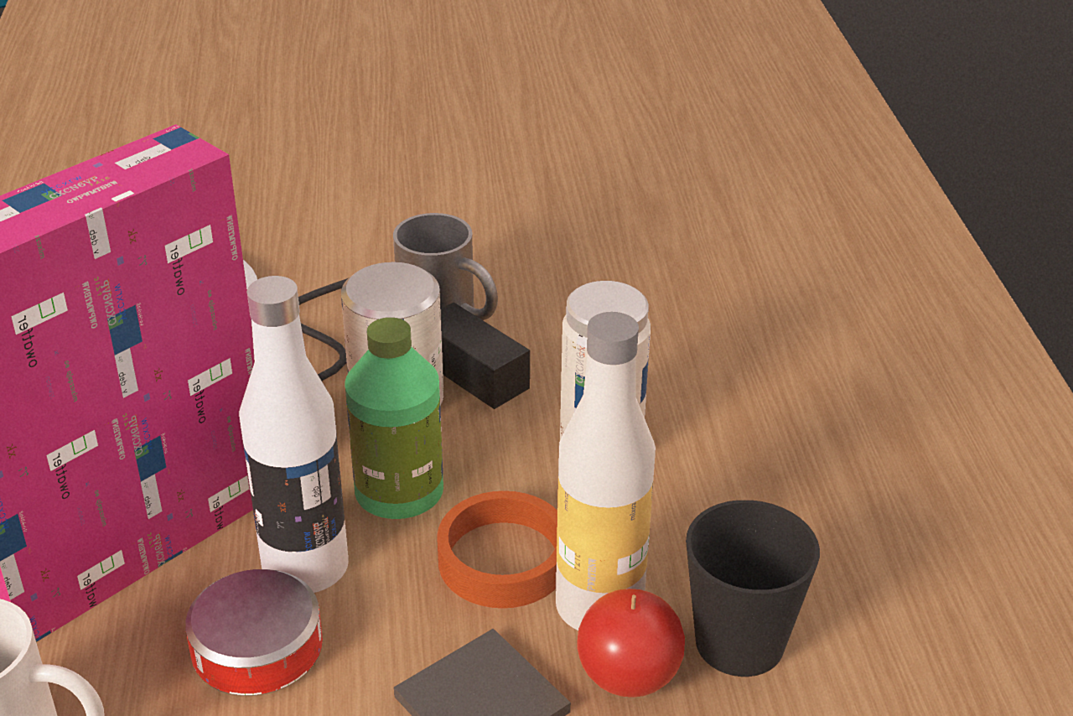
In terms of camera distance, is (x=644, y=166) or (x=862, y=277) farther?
(x=644, y=166)

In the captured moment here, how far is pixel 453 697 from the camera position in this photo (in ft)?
3.030

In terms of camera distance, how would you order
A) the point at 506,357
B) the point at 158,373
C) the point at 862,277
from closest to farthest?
the point at 158,373 → the point at 506,357 → the point at 862,277

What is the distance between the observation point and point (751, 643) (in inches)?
36.39

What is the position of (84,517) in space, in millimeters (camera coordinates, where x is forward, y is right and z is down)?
(953, -292, 103)

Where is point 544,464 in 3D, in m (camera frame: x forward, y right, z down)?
(1.115, 0.006, 0.081)

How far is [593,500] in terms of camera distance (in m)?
0.908

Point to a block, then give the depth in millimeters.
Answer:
(482, 357), 1155 millimeters

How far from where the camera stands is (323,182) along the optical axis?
144.7cm

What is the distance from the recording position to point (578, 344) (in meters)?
1.042

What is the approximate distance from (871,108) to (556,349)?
21.76 inches

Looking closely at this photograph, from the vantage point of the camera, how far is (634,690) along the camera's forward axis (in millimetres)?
910

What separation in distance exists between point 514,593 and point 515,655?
0.051m

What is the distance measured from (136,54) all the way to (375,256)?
516mm

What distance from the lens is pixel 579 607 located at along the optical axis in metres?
0.968

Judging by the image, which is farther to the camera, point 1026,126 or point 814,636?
point 1026,126

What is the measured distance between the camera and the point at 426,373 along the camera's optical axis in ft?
3.349

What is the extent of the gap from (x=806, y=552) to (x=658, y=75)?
832mm
